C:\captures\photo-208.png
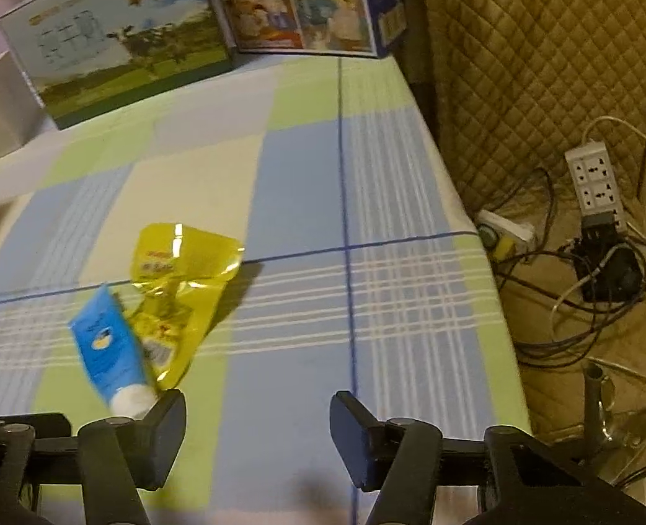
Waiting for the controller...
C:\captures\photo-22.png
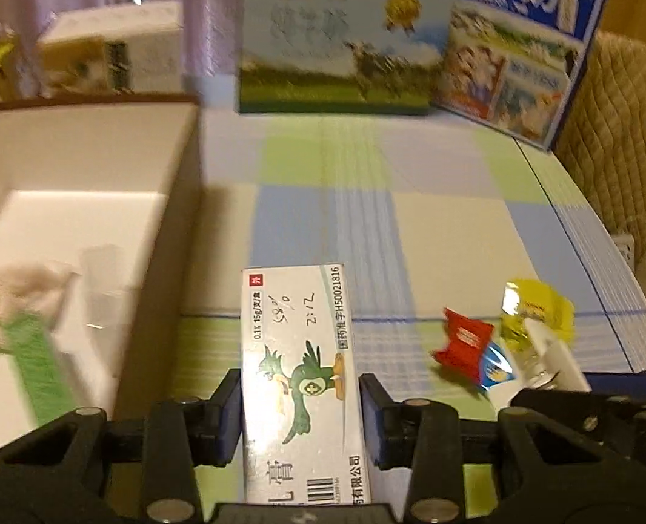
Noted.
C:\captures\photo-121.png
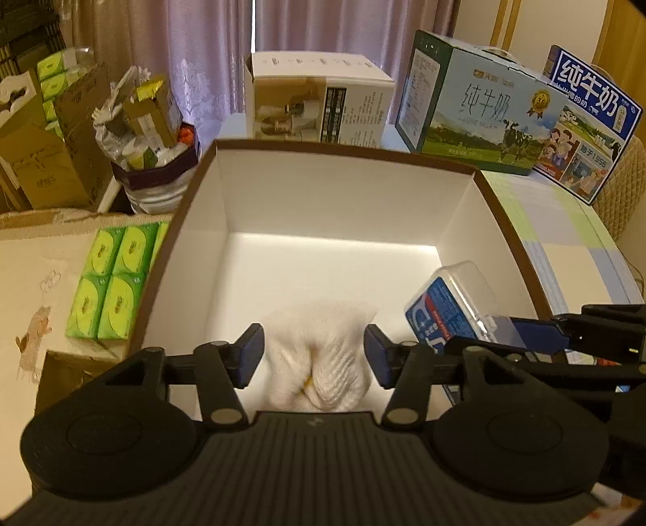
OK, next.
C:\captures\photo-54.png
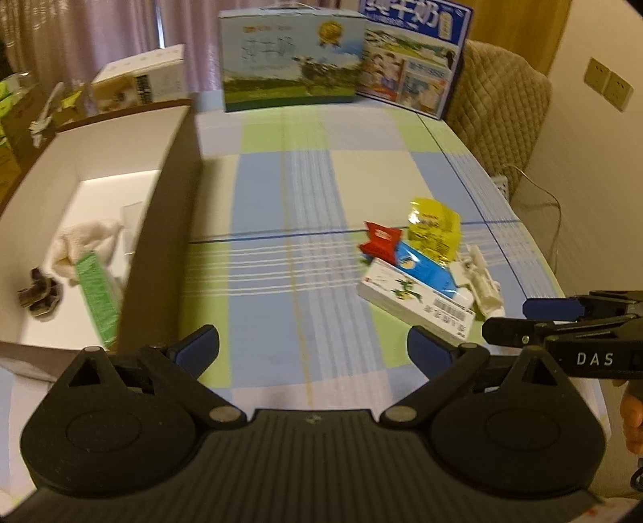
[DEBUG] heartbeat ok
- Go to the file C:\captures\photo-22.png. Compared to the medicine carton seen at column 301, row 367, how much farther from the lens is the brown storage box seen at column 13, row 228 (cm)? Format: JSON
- {"answer_cm": 25.5}
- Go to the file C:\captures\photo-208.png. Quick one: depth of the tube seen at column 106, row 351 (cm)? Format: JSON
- {"answer_cm": 27.7}
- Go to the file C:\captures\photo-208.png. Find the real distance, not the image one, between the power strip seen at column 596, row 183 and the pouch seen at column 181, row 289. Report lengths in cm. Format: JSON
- {"answer_cm": 65.5}
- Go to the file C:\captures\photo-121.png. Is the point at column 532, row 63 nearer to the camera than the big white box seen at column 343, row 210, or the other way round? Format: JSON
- {"answer": "big white box seen at column 343, row 210"}
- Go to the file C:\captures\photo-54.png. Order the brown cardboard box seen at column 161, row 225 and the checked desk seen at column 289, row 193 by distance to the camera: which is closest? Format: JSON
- {"answer": "brown cardboard box"}
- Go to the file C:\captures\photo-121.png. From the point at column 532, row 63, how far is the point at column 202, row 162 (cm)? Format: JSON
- {"answer_cm": 89.7}
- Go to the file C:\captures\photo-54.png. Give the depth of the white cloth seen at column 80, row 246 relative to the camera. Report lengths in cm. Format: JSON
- {"answer_cm": 26.7}
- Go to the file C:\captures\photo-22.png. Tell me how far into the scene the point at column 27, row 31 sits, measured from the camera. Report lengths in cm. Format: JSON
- {"answer_cm": 120.2}
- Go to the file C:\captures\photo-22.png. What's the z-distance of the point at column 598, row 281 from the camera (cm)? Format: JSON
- {"answer_cm": 44.2}
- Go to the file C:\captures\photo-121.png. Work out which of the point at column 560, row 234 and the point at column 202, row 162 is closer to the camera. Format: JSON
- {"answer": "point at column 202, row 162"}
